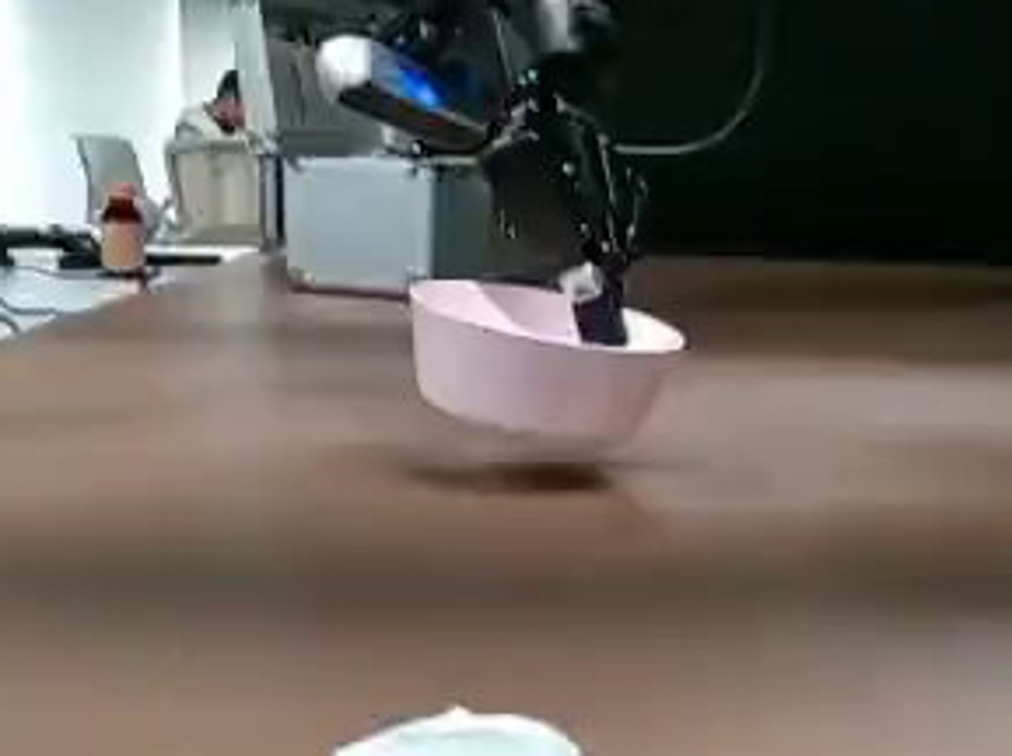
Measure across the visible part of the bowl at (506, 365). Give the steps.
Physical size ~ 10.2 cm
Edge pixels: (415, 338), (659, 387)
Apparent size = sqrt((659 - 415)**2 + (387 - 338)**2) = 249 px
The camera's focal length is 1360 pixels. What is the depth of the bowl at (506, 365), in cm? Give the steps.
Distance from the camera = focal length * physical size / apparent size = 1360 * 10.2 / 249 = 55.7 cm
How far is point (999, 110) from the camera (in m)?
1.692
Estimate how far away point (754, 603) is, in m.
0.443
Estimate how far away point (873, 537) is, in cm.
52.3
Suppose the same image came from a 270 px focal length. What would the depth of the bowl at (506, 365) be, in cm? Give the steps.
Distance from the camera = focal length * physical size / apparent size = 270 * 10.2 / 249 = 11.1 cm
